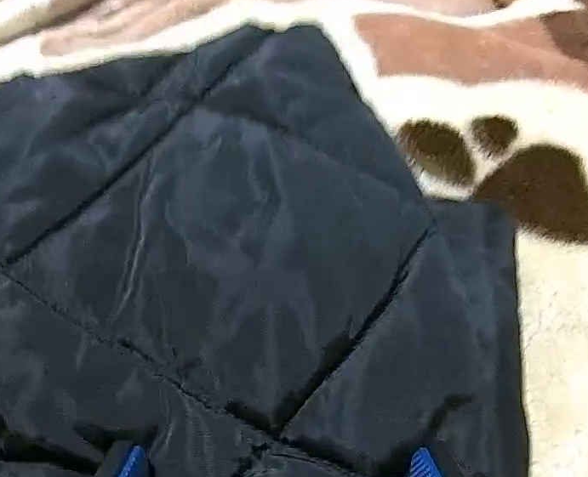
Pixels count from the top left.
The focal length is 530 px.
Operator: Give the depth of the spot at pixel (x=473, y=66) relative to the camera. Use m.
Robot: 0.318 m.
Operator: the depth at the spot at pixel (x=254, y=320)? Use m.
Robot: 0.127 m.
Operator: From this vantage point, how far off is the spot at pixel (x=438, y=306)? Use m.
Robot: 0.136 m.
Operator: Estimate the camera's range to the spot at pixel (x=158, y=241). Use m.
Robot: 0.139 m.
